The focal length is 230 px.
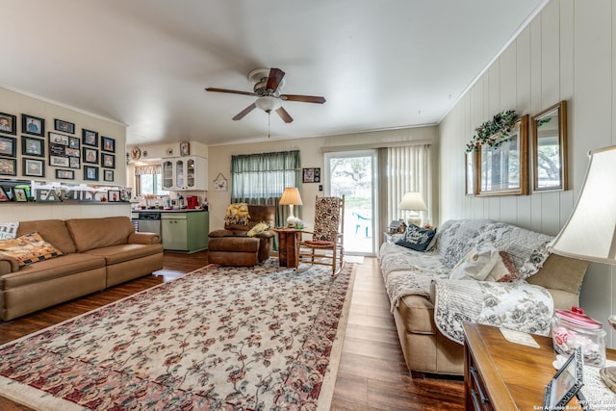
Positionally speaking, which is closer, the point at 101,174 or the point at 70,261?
the point at 70,261

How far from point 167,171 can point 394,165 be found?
4.98m

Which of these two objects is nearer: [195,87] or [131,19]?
[131,19]

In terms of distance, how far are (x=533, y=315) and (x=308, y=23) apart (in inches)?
93.8

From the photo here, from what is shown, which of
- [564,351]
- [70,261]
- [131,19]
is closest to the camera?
[564,351]

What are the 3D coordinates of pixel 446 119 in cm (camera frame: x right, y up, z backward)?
(217, 135, -364)

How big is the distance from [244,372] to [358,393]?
70 cm

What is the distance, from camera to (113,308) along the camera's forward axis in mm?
2336

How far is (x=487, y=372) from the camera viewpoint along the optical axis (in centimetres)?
72

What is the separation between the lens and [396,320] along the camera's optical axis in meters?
1.81

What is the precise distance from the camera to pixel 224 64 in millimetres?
2232

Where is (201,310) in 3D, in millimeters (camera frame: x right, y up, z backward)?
(-1046, -1031, -2271)

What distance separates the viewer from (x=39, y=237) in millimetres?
2664

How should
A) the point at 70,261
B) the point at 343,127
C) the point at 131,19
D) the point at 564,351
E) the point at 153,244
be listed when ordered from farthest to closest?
the point at 343,127 → the point at 153,244 → the point at 70,261 → the point at 131,19 → the point at 564,351

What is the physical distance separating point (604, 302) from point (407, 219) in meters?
2.70

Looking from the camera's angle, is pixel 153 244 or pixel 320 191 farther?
pixel 320 191

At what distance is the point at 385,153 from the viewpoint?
4.30 metres

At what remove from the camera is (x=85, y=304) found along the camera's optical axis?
96.9 inches

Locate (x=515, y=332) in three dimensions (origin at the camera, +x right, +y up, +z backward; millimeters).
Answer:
(838, -514, -934)

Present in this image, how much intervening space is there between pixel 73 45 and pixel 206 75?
104cm

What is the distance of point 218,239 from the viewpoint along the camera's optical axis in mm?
3689

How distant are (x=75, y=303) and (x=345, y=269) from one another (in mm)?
3290

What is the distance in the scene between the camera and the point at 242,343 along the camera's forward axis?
176 cm
